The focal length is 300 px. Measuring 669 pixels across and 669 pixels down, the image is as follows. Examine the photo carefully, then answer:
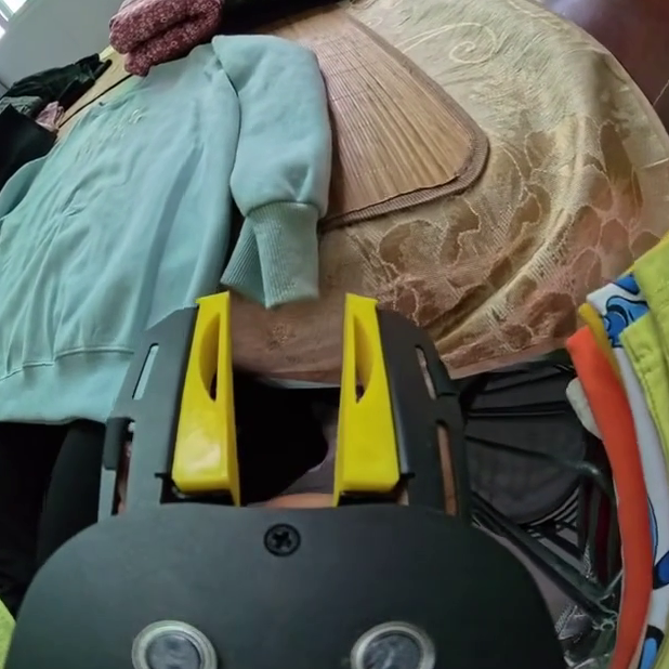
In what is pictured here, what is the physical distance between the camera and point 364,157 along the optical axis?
0.247m

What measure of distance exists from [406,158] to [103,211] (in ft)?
1.264

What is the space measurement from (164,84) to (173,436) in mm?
691

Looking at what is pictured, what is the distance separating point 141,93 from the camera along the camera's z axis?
41.9 centimetres

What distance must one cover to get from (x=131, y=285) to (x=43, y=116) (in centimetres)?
99.7

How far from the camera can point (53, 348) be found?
25.4 centimetres

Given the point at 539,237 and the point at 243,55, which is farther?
the point at 243,55

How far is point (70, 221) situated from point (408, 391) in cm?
50.7

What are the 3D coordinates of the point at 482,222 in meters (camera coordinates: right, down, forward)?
(0.121, -0.086, 0.219)

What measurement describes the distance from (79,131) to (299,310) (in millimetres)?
769

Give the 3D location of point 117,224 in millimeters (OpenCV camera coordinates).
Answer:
(-266, -134, 292)

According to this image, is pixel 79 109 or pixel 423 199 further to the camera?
pixel 79 109

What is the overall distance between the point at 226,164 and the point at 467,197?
0.806 ft

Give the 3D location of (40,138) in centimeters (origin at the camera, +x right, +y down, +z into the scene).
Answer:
(-79.0, -53.5, 44.3)

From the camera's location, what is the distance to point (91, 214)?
0.310 m

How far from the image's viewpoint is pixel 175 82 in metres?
0.396

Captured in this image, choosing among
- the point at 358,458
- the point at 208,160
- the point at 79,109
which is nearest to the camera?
the point at 358,458

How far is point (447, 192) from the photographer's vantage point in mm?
220

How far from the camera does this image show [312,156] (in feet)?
0.716

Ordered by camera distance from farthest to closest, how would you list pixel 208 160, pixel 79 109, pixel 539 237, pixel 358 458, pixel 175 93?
pixel 79 109 > pixel 175 93 > pixel 208 160 > pixel 539 237 > pixel 358 458

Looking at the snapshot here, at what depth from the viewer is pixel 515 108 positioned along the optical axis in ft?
0.700

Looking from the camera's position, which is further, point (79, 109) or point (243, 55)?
point (79, 109)

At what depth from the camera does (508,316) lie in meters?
0.221
